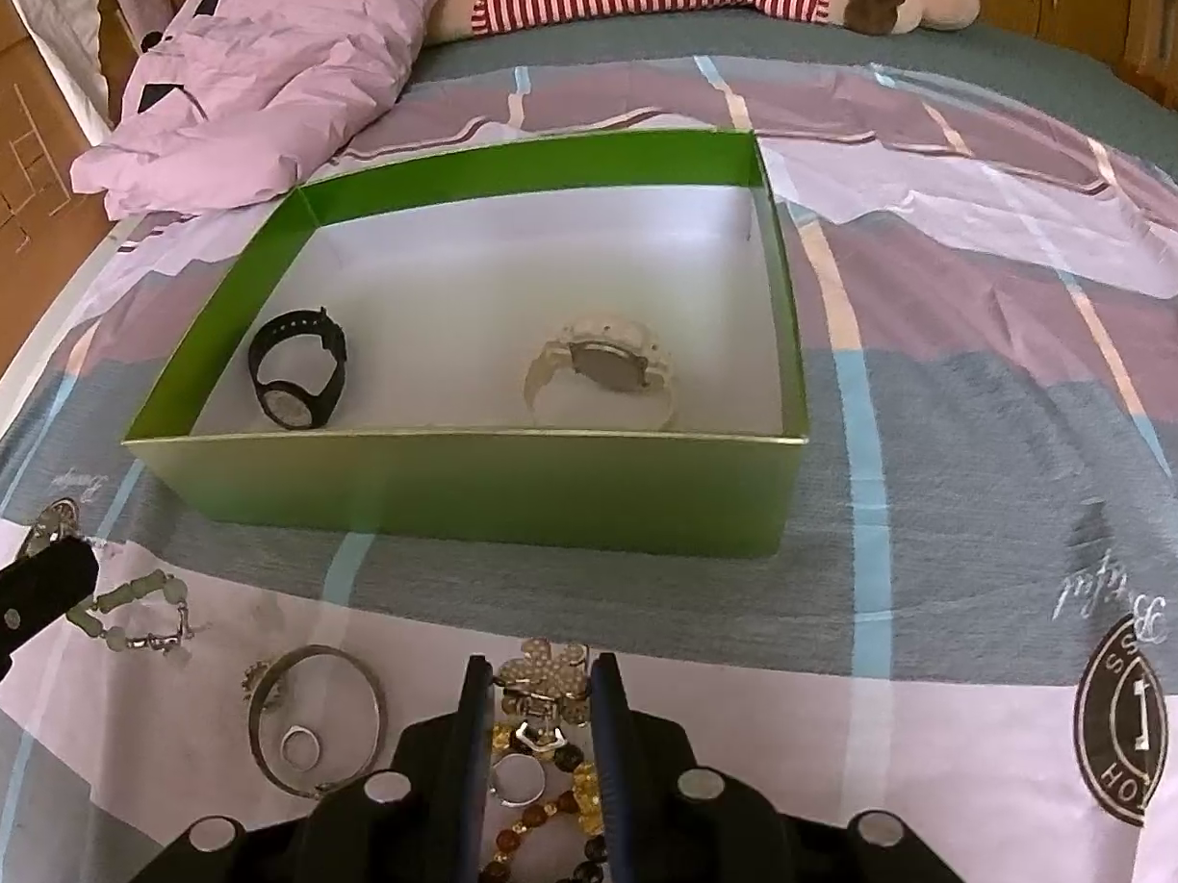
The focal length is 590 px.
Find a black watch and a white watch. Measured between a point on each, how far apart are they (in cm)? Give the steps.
Black watch: pixel (290, 403), depth ≈ 26.6 cm
White watch: pixel (615, 351), depth ≈ 22.3 cm
Gap across the image ≈ 15.2 cm
Depth gap = 26.6 - 22.3 = 4.3 cm
Total distance = √(gap across the image² + depth gap²) = √(15.2² + 4.3²) = 15.8 cm
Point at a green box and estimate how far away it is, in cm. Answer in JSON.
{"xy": [541, 486], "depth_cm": 18.5}
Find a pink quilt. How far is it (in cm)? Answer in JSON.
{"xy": [294, 43], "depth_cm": 42.5}
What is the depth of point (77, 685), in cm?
23.6
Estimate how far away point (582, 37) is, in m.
0.580
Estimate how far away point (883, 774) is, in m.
0.156
